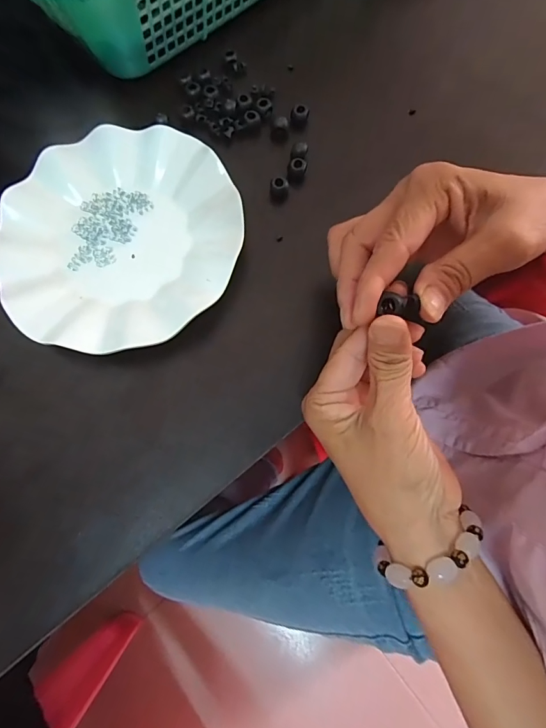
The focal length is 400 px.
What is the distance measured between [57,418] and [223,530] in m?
0.30

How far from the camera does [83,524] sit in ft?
0.85

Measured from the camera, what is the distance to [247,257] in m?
0.31

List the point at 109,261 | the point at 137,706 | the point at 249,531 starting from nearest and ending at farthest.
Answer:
the point at 109,261, the point at 249,531, the point at 137,706

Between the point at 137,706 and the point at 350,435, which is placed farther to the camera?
the point at 137,706

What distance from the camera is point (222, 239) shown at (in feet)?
0.94

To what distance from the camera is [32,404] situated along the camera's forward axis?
27.6 cm

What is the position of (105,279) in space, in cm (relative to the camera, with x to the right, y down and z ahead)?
(-13.0, -6.6, 29.4)

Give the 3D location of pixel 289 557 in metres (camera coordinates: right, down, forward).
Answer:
(0.015, 0.206, 0.459)

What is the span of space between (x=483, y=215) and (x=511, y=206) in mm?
12

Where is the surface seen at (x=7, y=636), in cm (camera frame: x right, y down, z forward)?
(-16.0, 16.1, 24.2)

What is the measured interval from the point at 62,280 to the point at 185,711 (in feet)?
3.28

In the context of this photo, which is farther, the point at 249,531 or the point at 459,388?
the point at 249,531

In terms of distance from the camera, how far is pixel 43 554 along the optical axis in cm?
25.4

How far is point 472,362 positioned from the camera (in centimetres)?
38.8

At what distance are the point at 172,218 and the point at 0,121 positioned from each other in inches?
6.09

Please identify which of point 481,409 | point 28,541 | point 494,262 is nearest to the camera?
point 494,262

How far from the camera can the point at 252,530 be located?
50.7cm

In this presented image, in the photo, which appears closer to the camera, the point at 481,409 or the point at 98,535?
the point at 98,535

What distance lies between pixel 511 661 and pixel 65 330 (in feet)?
1.06

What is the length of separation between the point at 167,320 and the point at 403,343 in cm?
15.6

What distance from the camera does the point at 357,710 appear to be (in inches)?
47.93

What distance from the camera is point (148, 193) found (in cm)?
30.7
